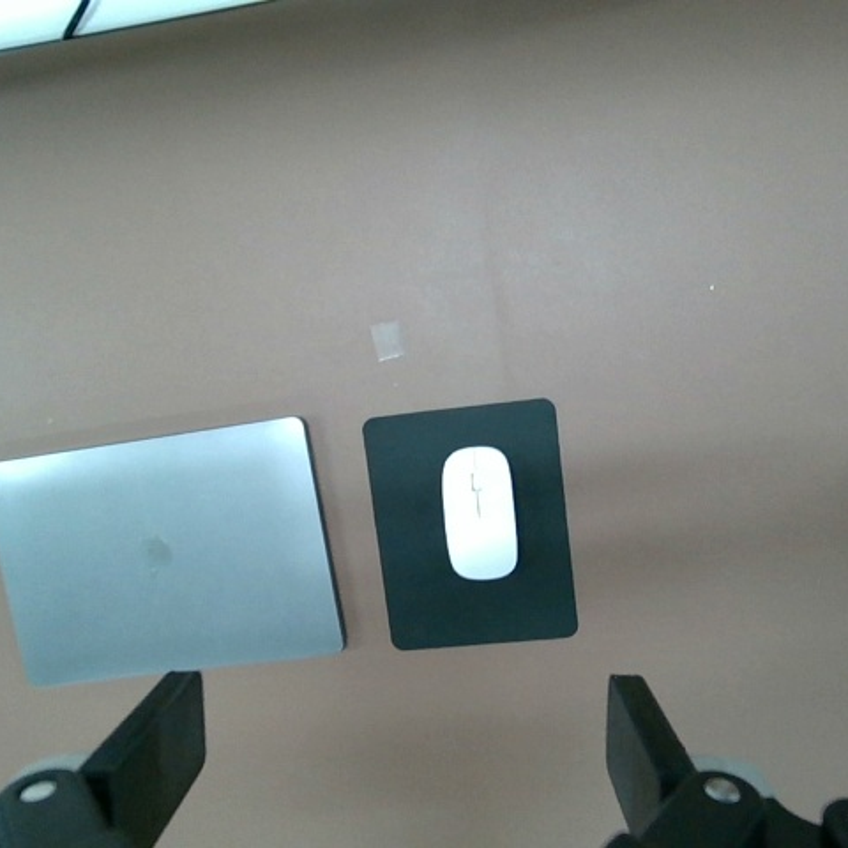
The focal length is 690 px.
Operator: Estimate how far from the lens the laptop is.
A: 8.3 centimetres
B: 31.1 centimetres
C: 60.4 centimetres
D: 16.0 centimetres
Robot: C: 60.4 centimetres
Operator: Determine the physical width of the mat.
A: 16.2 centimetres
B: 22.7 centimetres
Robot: A: 16.2 centimetres
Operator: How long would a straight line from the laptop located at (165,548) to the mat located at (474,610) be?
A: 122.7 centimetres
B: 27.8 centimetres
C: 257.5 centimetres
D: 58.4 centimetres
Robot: B: 27.8 centimetres
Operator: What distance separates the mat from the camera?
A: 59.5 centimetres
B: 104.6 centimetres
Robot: A: 59.5 centimetres
